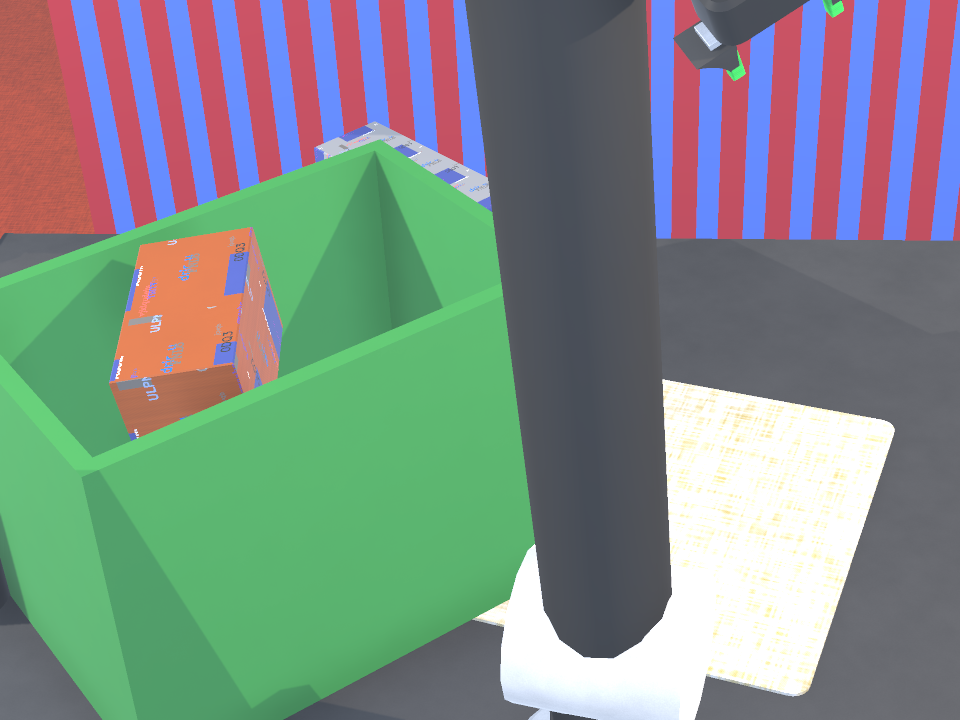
I need to know: is pixel column 421, row 588 nearer the camera than pixel column 622, row 710 is? (yes/no)
no
What is the depth value of pixel column 494, row 649? Roughly is fine.
103 centimetres
Tell me if pixel column 456, row 101 is farther away than pixel column 170, row 452. (yes/no)
yes
How far does the camera sit from pixel column 439, row 596? Roughly is fine.
103 centimetres
Tell me the distance between the box seen at column 194, row 329 and pixel column 622, row 710. Roughly is fine.
30 centimetres
How far off is pixel column 186, row 14 from whoever took this picture? Roughly is fine.
160 centimetres
What distance is the box seen at column 194, row 329 from the camera at? Roughly is fine.
92 centimetres
